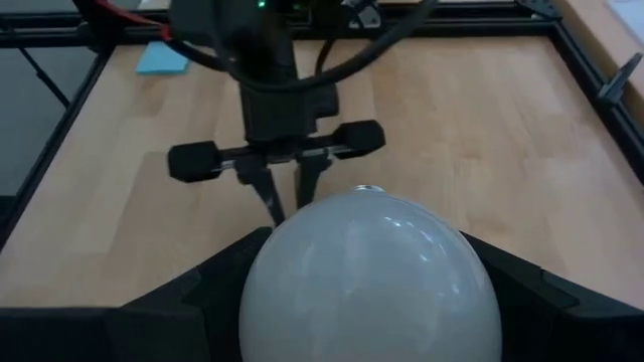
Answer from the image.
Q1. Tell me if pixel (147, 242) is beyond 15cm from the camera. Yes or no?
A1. yes

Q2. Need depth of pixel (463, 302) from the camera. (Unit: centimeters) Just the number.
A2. 6.6

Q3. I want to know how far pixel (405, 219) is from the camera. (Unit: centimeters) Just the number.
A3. 7.4

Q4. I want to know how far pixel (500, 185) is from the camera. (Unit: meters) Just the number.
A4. 0.377

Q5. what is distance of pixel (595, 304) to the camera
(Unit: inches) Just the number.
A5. 2.3

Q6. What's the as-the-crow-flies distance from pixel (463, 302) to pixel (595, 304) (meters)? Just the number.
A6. 0.022

